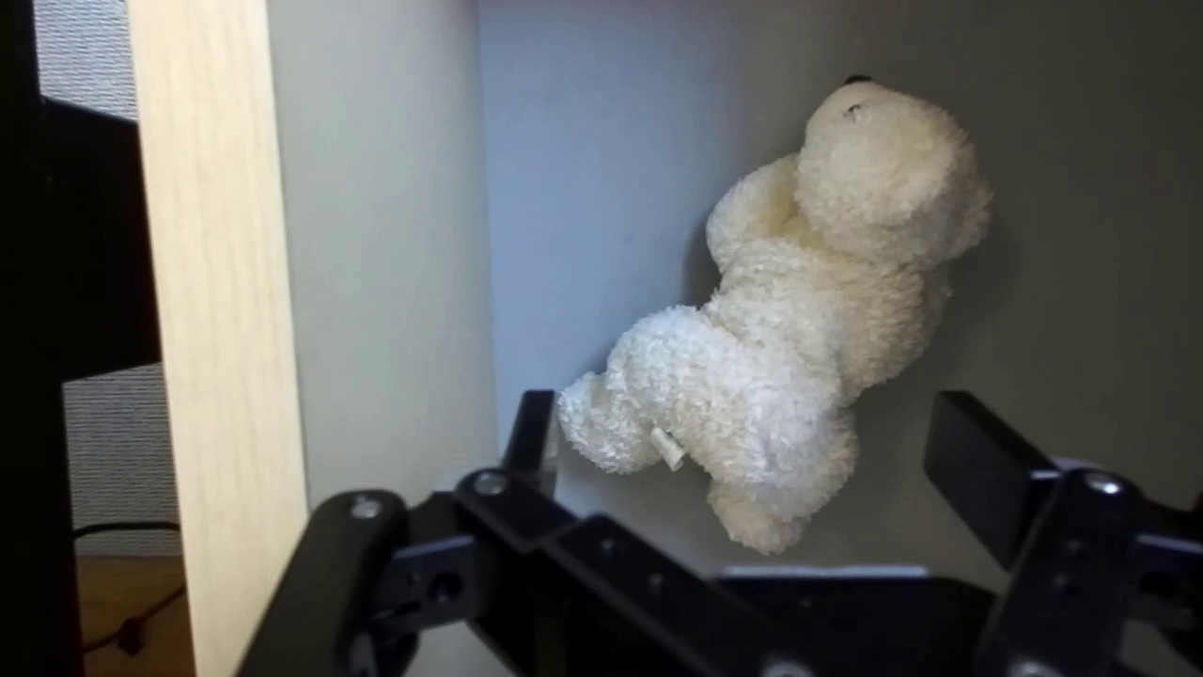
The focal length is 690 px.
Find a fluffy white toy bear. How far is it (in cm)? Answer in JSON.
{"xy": [841, 227], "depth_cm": 23.4}
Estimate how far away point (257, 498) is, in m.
0.15
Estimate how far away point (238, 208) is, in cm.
13.9
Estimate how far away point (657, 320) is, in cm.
27.5
